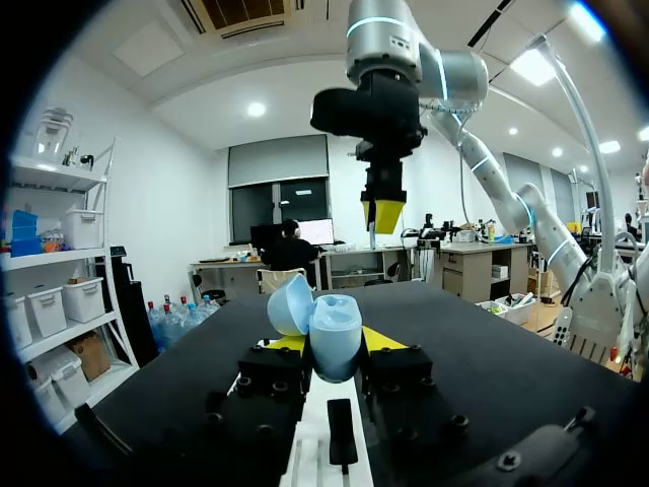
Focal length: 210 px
- distance camera to the case at [335, 331]: 0.08 m
- Distance (the surface at [309, 142], the case at [335, 331]): 3.22 m
- estimated depth of the surface at [341, 403]: 0.15 m
- closest to lens, the surface at [328, 156] or the surface at [449, 360]: The surface at [449, 360]
